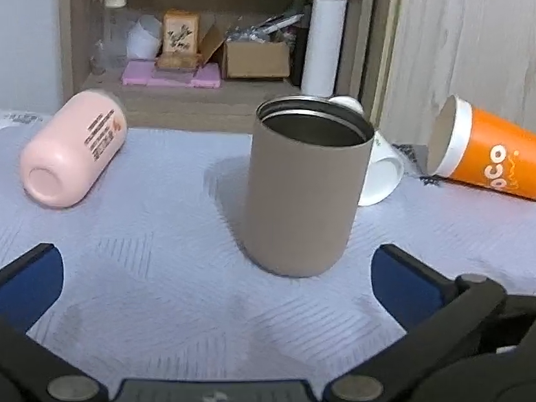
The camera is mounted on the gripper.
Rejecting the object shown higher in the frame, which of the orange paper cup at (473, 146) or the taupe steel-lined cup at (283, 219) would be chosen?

The taupe steel-lined cup

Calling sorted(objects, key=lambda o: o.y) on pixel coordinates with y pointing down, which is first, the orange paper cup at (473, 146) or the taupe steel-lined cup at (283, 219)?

The orange paper cup

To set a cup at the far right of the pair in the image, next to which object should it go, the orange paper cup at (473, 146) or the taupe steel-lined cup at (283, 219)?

The orange paper cup

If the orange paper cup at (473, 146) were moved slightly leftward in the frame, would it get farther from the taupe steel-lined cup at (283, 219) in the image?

No

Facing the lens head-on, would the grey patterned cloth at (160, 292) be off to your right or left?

Right

